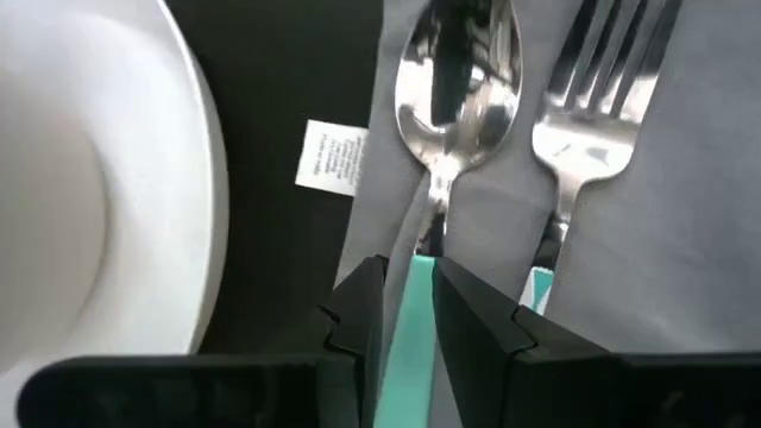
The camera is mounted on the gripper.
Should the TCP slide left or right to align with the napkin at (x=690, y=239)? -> right
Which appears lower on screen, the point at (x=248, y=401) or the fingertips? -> the point at (x=248, y=401)
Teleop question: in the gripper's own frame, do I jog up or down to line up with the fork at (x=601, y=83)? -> up
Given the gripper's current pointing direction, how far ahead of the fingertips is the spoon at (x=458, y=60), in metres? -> 0.035 metres
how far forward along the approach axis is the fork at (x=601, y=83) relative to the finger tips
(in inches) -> 0.8 inches
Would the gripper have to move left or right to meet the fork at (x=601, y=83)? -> right
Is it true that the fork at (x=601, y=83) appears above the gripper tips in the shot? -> yes
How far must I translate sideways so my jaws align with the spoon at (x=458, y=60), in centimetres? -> 1.4 centimetres right
